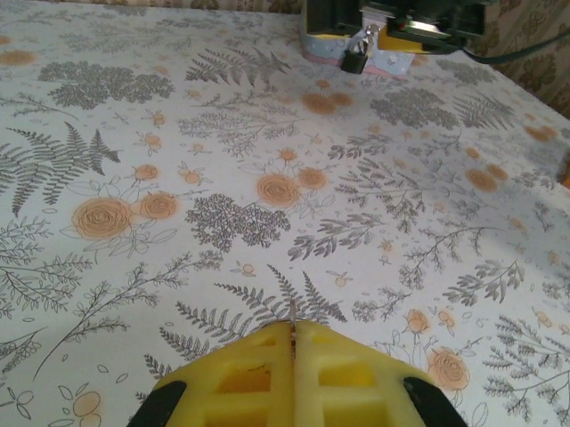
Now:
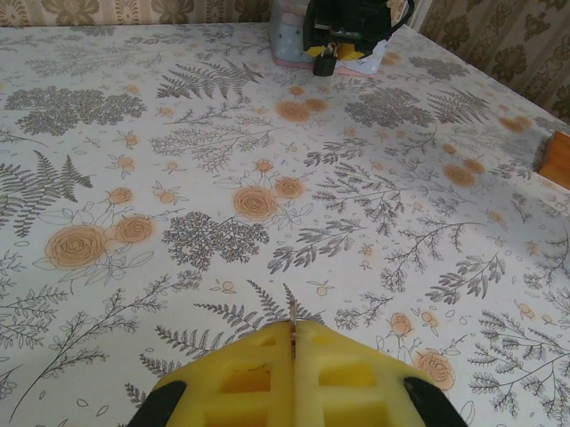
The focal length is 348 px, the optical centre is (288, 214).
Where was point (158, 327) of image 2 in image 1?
[178, 303]
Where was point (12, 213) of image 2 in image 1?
[42, 180]
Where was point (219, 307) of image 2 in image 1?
[239, 288]
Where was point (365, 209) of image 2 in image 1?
[386, 205]
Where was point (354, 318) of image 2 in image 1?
[371, 310]
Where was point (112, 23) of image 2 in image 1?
[144, 4]
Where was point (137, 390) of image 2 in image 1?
[156, 362]
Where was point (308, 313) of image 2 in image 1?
[326, 302]
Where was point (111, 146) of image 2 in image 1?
[139, 123]
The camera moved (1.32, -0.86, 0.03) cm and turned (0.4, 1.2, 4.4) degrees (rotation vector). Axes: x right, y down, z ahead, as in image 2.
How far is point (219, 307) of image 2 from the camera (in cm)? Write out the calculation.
In image 1: (239, 288)
Lens distortion: small
With the camera's turn undone = (239, 288) rotated by (-0.4, -1.2, -4.4) degrees = (237, 295)
Disparity in x = 237 - 219 = 18 px
Pixels from centre = 237 - 288 = -51 px
Depth = (focal length * move right - pixels from centre * move ahead) / disparity = (348 * 1.32 - (-51) * 0.03) / 18 = (459.36 - (-1.53)) / 18 = 460.89 / 18 = 25.6 cm
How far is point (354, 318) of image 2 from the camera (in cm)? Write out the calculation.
In image 1: (371, 310)
Lens distortion: small
With the camera's turn undone = (371, 310) rotated by (-0.4, -1.2, -4.4) degrees = (371, 306)
Disparity in x = 371 - 354 = 17 px
Pixels from centre = 371 - 288 = 83 px
Depth = (focal length * move right - pixels from centre * move ahead) / disparity = (348 * 1.32 - 83 * 0.03) / 17 = (459.36 - 2.49) / 17 = 456.87 / 17 = 26.9 cm
